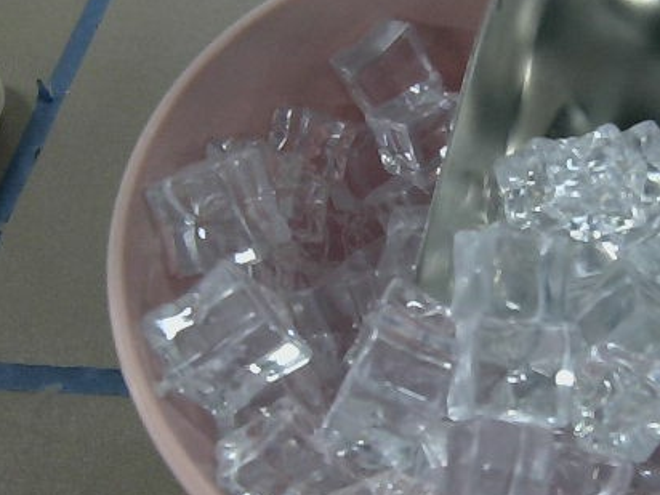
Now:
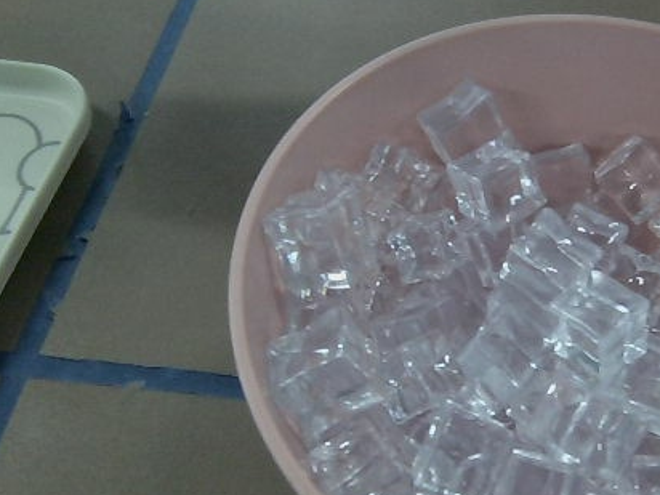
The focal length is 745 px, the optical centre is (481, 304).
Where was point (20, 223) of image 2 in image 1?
out of view
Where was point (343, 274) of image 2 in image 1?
[251, 251]
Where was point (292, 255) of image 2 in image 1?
[188, 234]
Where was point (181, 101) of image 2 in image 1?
[105, 77]
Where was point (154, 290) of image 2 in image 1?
[73, 283]
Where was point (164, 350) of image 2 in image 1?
[83, 347]
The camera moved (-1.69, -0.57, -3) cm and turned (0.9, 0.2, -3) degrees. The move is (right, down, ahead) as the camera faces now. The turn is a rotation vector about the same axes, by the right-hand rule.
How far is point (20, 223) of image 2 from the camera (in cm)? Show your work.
Match in image 1: out of view, so can't triangulate
Depth by eye ≈ 29.6 cm
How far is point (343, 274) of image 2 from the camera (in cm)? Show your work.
Match in image 1: (251, 251)
Lens distortion: small
With the camera's turn undone = (251, 251) rotated by (-0.9, -0.2, 3) degrees = (251, 251)
Disparity in x = 251 − 343 = -92 px
Pixels from centre = 251 − 481 = -230 px
Depth = (focal length × move right − pixels from centre × move ahead) ÷ disparity = (745 × (-1.69) − (-230) × (-3)) ÷ (-92) = (-1259.05 − 690) ÷ (-92) = -1949.05 ÷ (-92) = 21.2 cm
